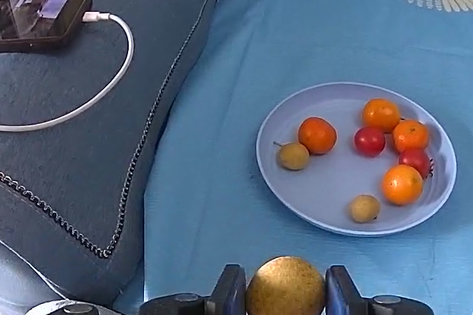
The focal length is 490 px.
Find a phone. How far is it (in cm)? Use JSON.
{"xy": [33, 21], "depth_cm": 35.5}
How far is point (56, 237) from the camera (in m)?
0.306
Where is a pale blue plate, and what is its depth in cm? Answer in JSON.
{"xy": [318, 192], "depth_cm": 45.0}
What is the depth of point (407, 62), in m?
0.588
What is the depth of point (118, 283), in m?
0.366
